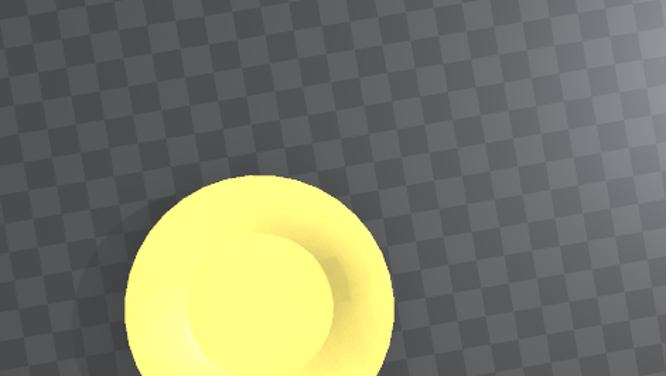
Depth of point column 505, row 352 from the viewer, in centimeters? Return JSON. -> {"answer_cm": 41.9}
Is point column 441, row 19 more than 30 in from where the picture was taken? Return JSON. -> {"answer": false}
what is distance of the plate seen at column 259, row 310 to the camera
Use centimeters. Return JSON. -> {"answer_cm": 40.7}
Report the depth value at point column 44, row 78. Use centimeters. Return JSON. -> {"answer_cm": 40.7}
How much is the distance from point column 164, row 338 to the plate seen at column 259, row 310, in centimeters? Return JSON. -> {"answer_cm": 5.2}
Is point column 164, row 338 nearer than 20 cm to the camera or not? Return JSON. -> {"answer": false}
